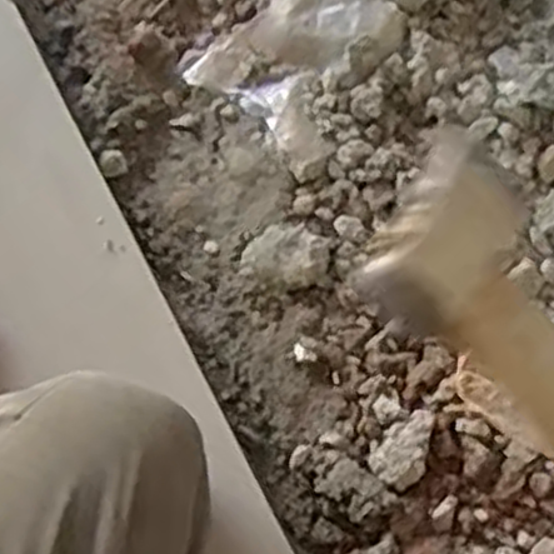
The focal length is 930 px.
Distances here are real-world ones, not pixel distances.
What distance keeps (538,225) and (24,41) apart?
1.206ft

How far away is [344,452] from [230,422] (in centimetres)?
7.6

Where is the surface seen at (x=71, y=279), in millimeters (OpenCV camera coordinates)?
(-131, 2, 619)

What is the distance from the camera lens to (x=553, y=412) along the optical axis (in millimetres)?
316

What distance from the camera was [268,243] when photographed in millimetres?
636

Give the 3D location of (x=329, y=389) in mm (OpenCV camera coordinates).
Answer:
(35, 74, 607)

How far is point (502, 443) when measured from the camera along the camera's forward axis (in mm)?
577

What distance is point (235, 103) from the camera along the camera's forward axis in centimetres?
66.2

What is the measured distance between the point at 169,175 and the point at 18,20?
146 mm

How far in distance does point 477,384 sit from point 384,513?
10.1 cm

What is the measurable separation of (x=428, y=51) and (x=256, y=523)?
13.04 inches

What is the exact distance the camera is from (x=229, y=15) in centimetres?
68.0

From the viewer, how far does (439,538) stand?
0.57m

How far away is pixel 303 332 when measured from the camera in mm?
618

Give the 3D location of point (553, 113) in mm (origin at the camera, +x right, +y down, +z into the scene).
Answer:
(185, -109, 612)

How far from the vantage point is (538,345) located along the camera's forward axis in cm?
31.7

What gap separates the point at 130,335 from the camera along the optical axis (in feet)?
1.98
